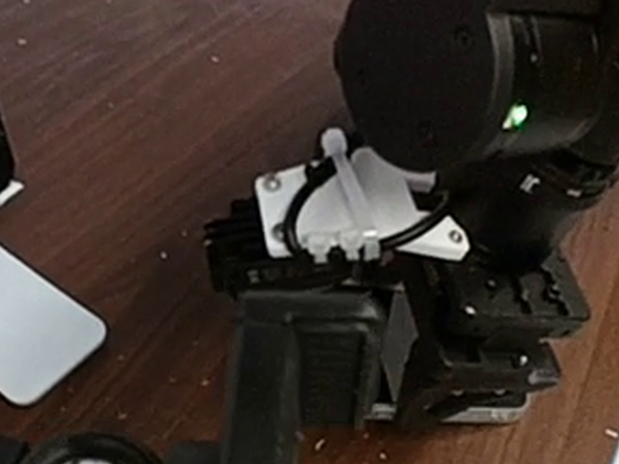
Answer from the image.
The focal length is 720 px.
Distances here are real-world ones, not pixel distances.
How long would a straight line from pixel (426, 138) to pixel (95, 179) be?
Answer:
About 32.4cm, straight-line.
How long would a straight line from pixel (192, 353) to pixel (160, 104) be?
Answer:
About 23.4cm, straight-line.
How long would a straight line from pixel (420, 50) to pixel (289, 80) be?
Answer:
About 40.7cm, straight-line.
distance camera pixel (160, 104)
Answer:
Somewhere near 53.1cm.
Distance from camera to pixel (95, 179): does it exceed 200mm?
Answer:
Yes.
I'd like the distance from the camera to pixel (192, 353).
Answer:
36.9cm, roughly.
